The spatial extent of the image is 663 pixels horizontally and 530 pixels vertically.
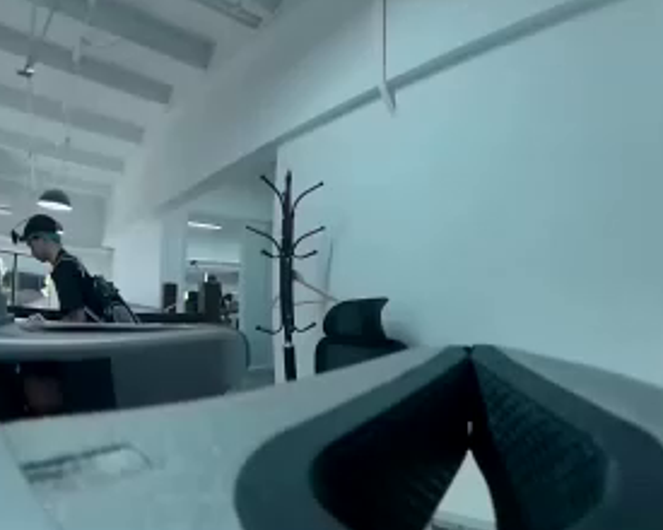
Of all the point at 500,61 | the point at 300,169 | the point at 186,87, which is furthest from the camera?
the point at 186,87

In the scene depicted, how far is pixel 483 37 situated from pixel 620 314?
123.5 cm

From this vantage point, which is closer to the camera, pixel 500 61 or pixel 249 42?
pixel 500 61

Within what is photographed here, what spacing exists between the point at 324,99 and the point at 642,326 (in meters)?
2.017

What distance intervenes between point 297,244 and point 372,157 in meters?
0.708

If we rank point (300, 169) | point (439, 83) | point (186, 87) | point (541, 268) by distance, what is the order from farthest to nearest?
point (186, 87), point (300, 169), point (439, 83), point (541, 268)

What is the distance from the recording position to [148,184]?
18.178 ft

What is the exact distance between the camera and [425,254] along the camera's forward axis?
1.523 m

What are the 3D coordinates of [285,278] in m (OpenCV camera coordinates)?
(-0.213, 0.063, 1.821)

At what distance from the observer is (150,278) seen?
553.1 centimetres

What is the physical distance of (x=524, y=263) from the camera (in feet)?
3.823

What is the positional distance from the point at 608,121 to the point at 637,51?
11.55 inches

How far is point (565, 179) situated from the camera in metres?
1.035

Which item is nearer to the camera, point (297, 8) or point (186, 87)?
point (297, 8)

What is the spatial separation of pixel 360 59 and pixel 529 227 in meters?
1.403

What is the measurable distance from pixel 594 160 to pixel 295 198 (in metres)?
1.778

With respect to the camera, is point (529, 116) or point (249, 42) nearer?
point (529, 116)

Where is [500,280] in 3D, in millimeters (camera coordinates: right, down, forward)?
(592, 79, 1240)

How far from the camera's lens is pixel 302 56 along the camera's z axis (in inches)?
95.48

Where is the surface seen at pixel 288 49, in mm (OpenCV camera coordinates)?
(-434, -1627, 2621)

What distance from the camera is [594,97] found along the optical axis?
92.7 cm

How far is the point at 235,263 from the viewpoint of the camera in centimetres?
397.7

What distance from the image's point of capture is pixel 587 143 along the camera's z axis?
96.4 centimetres
